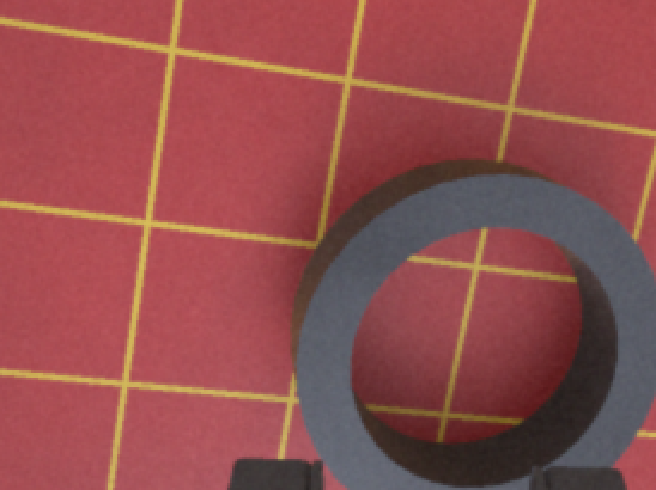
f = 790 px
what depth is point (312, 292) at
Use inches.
Around 8.2 inches.
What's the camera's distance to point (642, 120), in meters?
Around 0.229 meters.
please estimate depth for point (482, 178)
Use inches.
Close to 8.0 inches.
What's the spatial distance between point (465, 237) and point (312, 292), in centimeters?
I'd say 5.3 centimeters.
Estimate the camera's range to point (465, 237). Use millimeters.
Somewhere near 233 millimeters.
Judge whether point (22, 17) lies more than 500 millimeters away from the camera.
no
